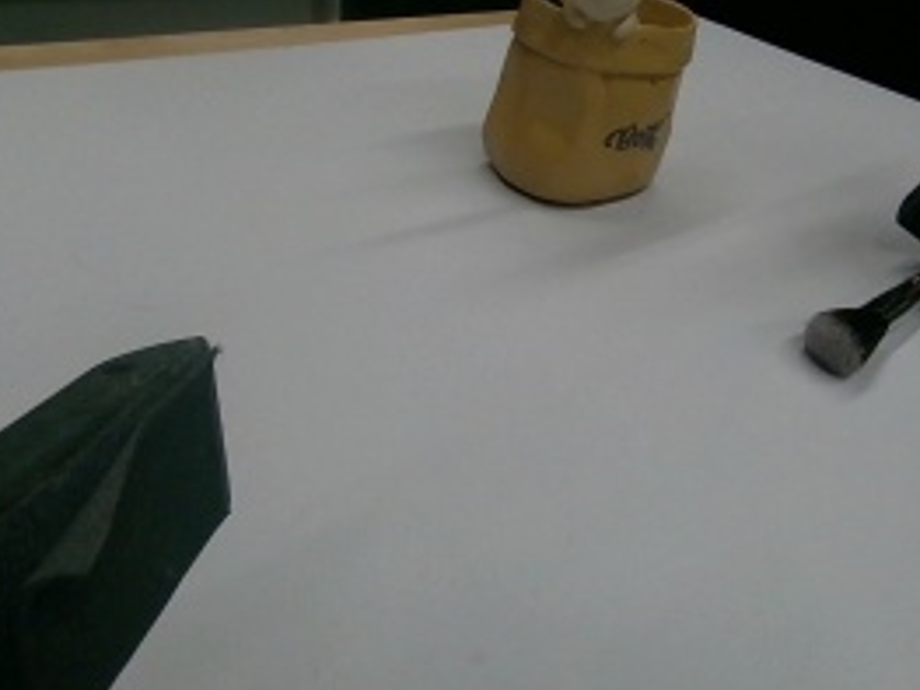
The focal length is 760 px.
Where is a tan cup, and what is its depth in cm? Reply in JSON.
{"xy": [585, 92], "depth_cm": 30.1}
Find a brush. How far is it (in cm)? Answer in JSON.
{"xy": [848, 330], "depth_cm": 25.4}
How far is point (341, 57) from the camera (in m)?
0.45
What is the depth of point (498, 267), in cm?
28.4
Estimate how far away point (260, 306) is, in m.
0.24
